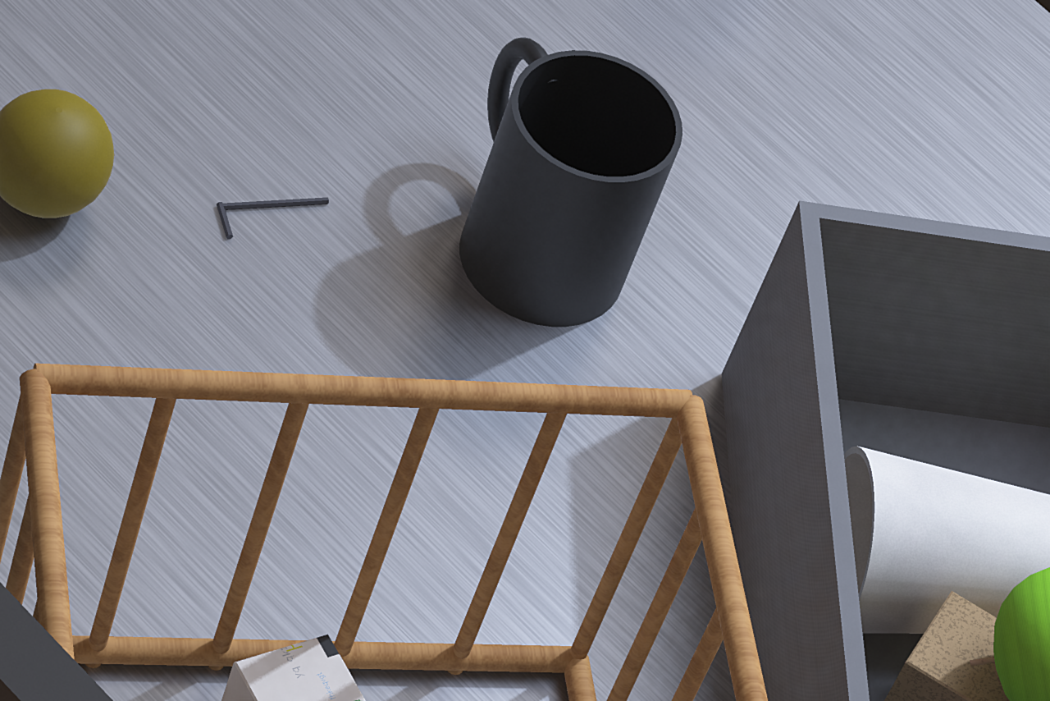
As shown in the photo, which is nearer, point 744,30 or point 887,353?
point 887,353

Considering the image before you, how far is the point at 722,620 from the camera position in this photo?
4.744 ft

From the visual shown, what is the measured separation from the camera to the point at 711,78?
74.52 inches

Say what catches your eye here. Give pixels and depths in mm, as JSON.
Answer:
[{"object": "ball", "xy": [52, 153], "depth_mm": 1691}, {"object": "hex key", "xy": [262, 204], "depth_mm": 1766}]

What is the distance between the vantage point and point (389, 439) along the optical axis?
66.96 inches

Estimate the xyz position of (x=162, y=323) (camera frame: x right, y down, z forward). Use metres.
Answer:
(-0.159, -0.012, 1.711)

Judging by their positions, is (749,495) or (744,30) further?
(744,30)

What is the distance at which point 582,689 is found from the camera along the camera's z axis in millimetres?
1624

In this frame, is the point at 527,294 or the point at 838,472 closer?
the point at 838,472

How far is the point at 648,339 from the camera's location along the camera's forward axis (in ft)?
5.824

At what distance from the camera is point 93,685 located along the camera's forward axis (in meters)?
1.031

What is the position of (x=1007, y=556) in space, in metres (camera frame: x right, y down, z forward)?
(0.204, 0.087, 1.651)

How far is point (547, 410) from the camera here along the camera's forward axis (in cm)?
149.2

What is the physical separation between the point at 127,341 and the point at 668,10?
363 millimetres

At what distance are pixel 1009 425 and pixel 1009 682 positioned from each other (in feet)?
0.820

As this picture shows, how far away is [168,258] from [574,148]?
0.194 meters

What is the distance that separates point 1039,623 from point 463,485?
0.276 m

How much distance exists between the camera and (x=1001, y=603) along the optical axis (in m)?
1.656
